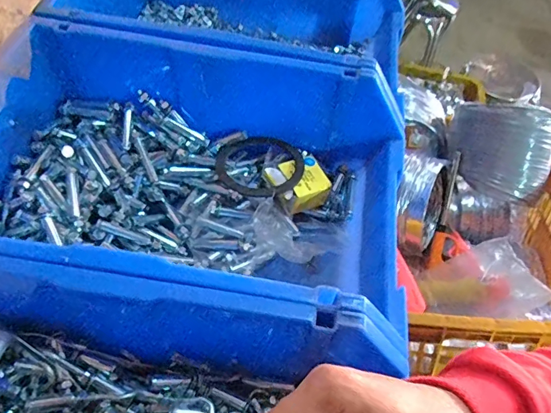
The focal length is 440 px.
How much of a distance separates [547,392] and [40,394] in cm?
39.0

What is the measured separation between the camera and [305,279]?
51.0cm

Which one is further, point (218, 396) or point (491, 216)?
point (491, 216)

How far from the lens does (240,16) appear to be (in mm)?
762

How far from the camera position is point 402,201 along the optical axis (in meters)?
0.676

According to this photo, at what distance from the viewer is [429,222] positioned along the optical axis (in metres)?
0.779

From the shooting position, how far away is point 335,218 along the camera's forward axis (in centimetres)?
55.7

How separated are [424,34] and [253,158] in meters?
1.713

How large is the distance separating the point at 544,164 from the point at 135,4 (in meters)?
0.697

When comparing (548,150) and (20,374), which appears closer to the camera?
(20,374)

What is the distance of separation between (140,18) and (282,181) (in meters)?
0.414

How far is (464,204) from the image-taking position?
85.0cm

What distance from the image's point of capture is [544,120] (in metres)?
0.676

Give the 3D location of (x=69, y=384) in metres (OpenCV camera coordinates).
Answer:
(-0.174, 0.152, 0.371)

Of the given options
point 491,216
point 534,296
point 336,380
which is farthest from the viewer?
point 491,216

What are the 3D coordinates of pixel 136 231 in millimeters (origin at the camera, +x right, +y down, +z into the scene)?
(-155, 30, 498)

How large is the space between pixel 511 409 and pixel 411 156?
20.30 inches

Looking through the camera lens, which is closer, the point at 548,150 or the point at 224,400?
the point at 224,400

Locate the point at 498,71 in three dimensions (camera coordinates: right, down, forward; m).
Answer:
(0.845, -0.504, 1.680)

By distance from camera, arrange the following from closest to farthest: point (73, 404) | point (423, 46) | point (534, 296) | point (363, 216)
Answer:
point (73, 404)
point (363, 216)
point (534, 296)
point (423, 46)

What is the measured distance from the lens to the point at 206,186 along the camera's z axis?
1.799 feet

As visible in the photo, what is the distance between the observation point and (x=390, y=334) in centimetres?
34.9

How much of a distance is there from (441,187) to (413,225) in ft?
0.419
